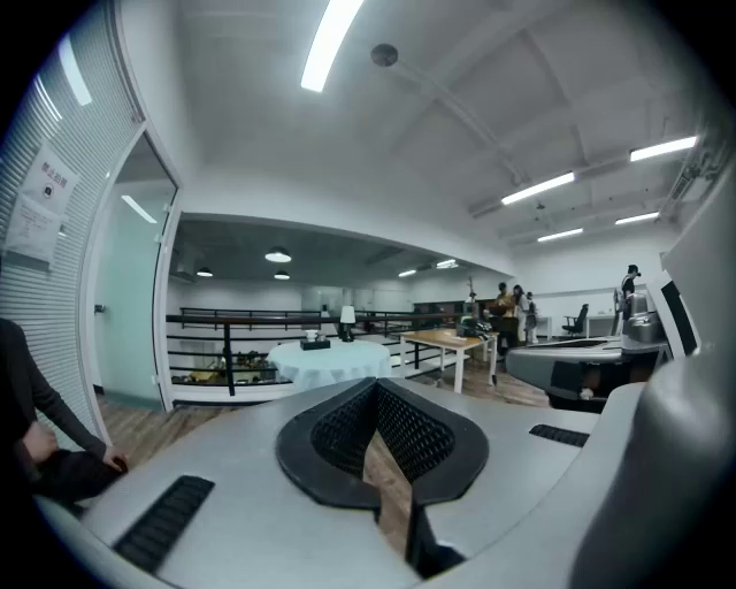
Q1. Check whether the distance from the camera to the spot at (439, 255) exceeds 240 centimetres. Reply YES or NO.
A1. YES

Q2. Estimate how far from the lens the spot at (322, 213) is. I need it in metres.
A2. Looks like 2.09 metres.

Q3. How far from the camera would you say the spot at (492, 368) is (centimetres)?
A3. Approximately 197 centimetres.

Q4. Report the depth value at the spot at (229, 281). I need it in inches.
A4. The spot at (229, 281) sits about 212 inches away.

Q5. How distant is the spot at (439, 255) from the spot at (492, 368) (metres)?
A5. 2.16 metres

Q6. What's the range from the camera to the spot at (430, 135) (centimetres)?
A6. About 207 centimetres from the camera.

